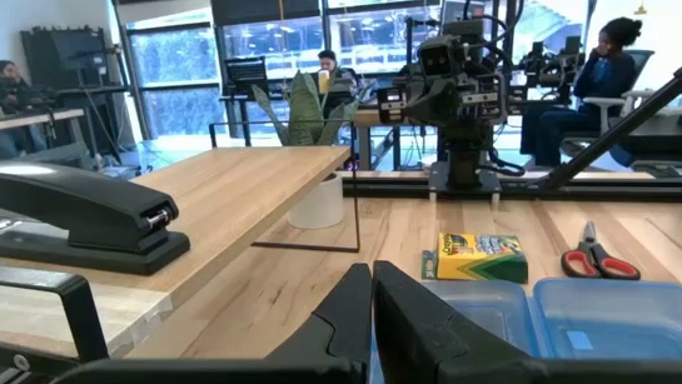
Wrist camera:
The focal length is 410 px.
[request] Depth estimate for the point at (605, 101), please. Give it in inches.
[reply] 103.6
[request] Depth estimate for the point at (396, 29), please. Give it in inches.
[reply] 140.7
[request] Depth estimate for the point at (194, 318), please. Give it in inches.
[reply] 16.5
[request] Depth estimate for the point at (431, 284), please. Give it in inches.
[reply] 17.0
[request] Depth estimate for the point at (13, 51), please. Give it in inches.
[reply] 133.0
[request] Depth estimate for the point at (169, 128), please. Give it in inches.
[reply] 170.2
